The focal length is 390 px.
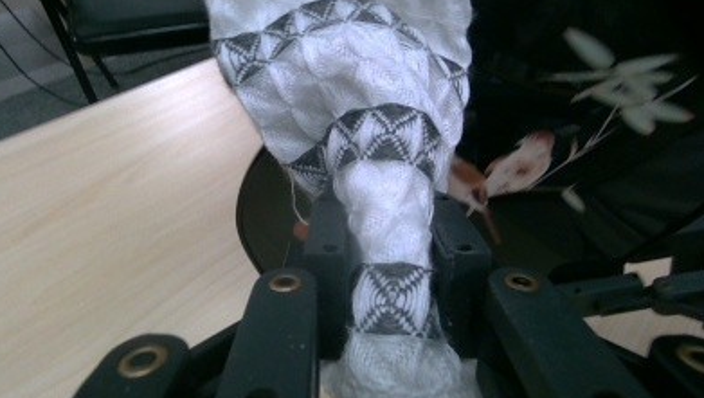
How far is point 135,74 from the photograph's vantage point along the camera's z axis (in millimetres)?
1310

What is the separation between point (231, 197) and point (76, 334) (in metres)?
0.146

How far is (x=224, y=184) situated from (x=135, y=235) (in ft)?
0.266

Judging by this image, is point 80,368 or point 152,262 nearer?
point 80,368

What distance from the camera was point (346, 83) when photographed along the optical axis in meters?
0.078

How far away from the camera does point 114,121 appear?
0.372m

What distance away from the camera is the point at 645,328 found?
309mm

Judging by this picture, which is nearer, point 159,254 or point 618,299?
point 618,299

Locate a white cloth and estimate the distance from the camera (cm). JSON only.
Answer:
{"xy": [386, 188], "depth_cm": 7.3}

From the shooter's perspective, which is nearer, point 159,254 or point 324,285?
point 324,285

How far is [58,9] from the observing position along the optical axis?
82.9 centimetres

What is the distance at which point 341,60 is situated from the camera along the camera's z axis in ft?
0.252

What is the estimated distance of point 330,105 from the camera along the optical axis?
8.0cm

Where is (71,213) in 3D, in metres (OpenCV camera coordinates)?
(-0.227, 0.012, 0.309)

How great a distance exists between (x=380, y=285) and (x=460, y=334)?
2.0 centimetres

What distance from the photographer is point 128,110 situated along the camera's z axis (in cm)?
38.2

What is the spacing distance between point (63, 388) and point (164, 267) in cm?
9.3

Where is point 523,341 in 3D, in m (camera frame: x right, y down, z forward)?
(0.024, 0.020, 0.056)
